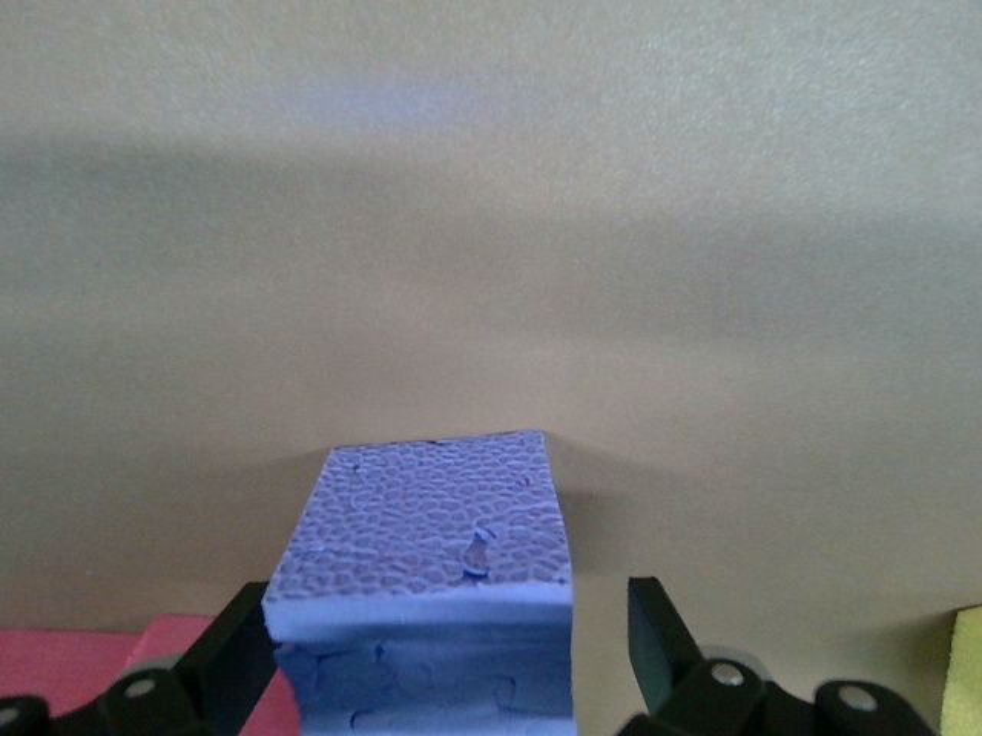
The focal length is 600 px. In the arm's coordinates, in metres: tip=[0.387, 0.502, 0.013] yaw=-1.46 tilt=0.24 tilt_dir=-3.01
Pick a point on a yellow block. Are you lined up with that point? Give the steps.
Yellow block: pixel (959, 678)
Going straight down, the gripper lands at: (458, 548)
Offset right in the image ~ 0.167 m
Offset up in the image ~ -0.054 m
Image right, in the arm's axes = (cos(yaw), sin(yaw)) = (cos(-1.46), sin(-1.46)) = (0.111, -0.994)
Image up, in the arm's axes = (-sin(yaw), cos(yaw)) = (0.994, 0.111)
Move = offset right * image right + offset up * image up = 0.167 * (0.111, -0.994) + (-0.054) * (0.994, 0.111) = (-0.035, -0.172) m
New position = tip + move = (0.387, 0.502) + (-0.035, -0.172) = (0.352, 0.330) m
Distance to move = sqrt((-0.035)**2 + (-0.172)**2) = 0.176 m
Lined up (within 0.02 m)? 0.176 >= 0.02, so no
